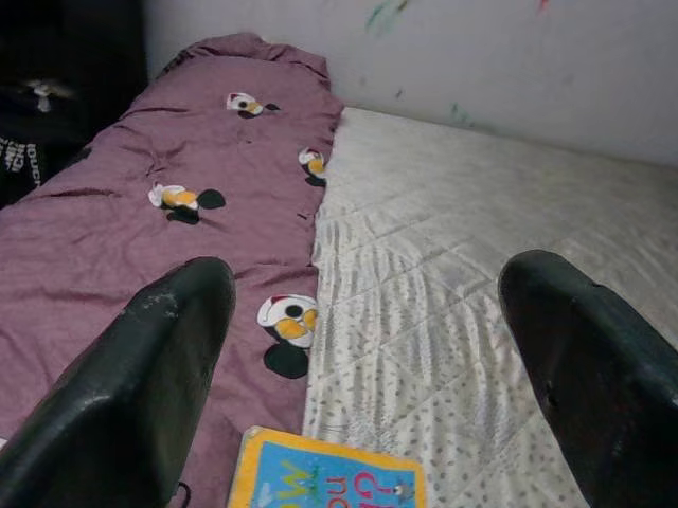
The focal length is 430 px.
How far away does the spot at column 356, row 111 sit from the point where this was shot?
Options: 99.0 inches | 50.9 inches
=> 50.9 inches
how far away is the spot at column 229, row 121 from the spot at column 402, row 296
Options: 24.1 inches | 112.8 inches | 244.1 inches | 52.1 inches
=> 24.1 inches
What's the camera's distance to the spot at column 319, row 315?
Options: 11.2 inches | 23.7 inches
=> 23.7 inches
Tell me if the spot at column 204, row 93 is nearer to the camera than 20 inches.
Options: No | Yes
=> No
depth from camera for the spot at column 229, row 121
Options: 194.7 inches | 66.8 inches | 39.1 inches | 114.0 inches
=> 39.1 inches
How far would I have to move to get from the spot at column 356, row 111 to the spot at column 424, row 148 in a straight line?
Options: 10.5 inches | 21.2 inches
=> 10.5 inches
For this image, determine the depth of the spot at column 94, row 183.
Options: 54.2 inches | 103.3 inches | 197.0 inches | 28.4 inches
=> 28.4 inches
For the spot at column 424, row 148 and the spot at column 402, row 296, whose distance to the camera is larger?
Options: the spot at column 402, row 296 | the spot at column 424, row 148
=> the spot at column 424, row 148
